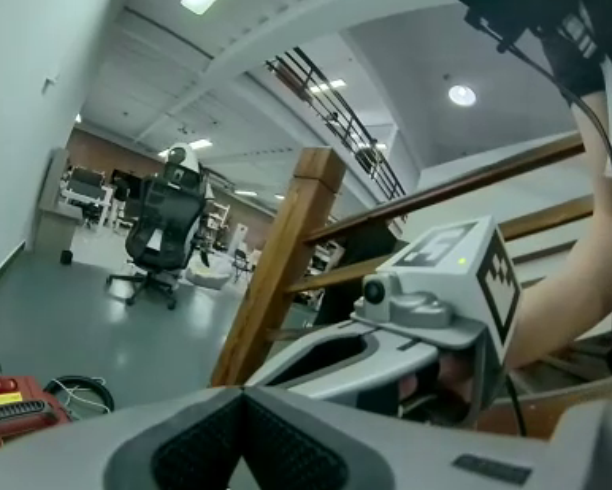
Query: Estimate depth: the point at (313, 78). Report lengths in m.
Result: Approx. 3.503 m.
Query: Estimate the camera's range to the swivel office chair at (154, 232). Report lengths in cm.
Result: Approx. 162.8 cm.
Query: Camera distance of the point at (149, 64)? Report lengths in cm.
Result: Approx. 239.7 cm.
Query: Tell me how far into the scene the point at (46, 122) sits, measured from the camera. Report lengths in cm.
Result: Approx. 98.6 cm.
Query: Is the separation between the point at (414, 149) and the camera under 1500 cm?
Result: Yes.
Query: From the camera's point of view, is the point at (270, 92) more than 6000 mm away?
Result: No.
